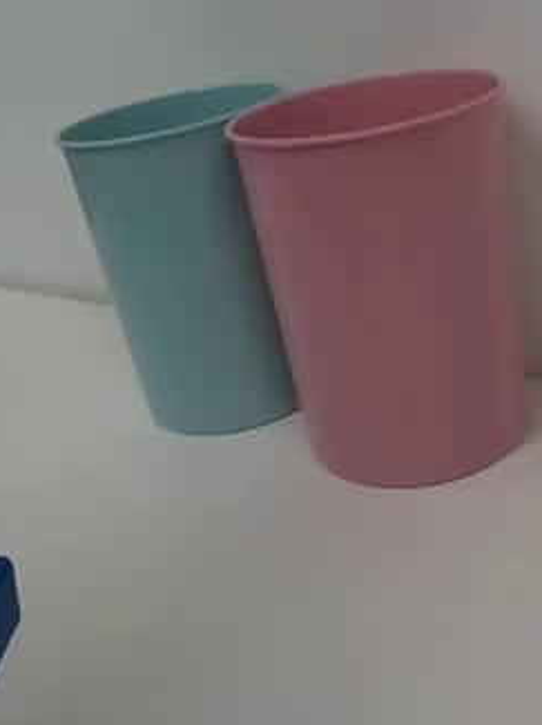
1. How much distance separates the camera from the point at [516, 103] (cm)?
The depth is 53.8 cm.
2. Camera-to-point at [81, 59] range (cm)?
Depth: 79.9 cm.
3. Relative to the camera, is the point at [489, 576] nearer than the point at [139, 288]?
Yes.
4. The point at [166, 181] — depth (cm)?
55.5 cm.
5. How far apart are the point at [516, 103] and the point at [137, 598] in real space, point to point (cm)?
They're about 37.5 cm apart.
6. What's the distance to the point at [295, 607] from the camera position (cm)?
I'd estimate 46.5 cm.
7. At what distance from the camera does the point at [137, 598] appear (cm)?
Around 50.0 cm.
